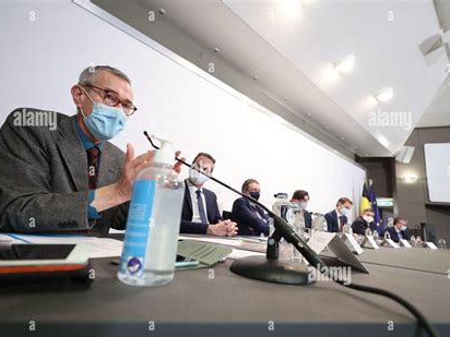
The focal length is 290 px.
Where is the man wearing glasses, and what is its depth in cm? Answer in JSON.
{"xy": [67, 161], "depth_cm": 93.5}
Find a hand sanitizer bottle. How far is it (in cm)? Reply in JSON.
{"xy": [153, 223], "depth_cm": 41.4}
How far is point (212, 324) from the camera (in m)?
0.310
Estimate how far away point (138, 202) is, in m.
0.426
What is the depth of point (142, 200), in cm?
42.3
